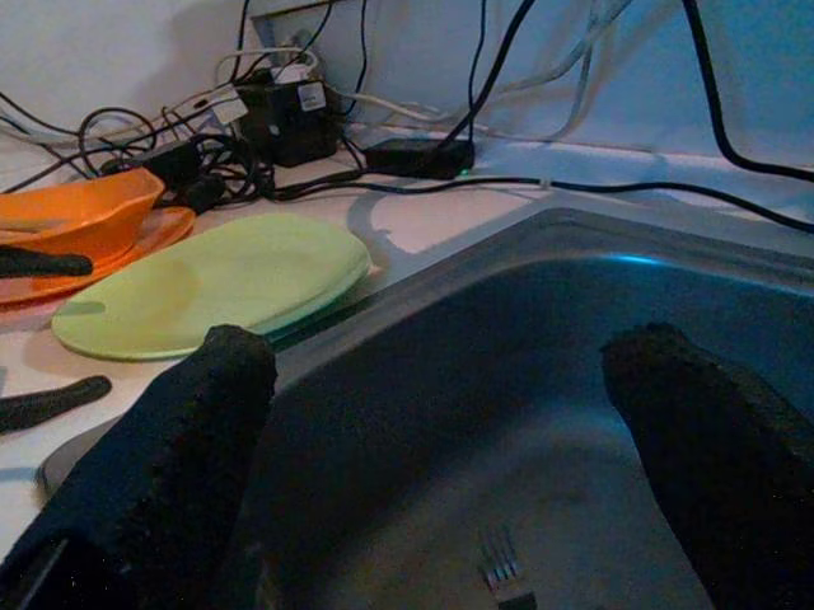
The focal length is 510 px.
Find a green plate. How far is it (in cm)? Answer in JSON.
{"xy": [256, 273], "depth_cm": 43.1}
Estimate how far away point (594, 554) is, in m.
0.36
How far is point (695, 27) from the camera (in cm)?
31.5
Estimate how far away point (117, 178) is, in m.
0.57
